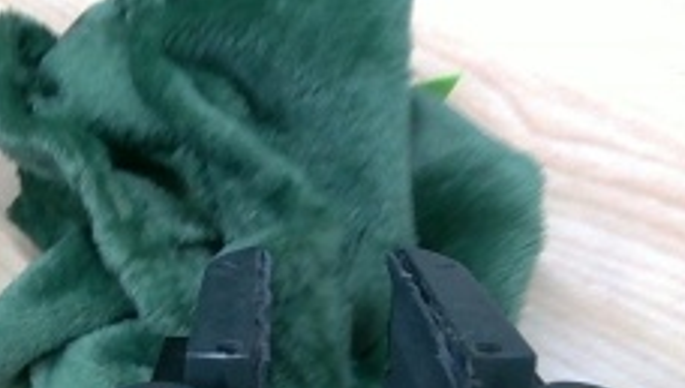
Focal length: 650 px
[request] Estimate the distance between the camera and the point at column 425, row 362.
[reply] 3.3 inches
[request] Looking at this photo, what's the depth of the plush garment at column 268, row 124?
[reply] 5.4 inches
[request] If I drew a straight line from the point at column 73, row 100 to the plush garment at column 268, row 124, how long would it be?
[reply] 1.9 inches
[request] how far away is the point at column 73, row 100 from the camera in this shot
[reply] 5.8 inches
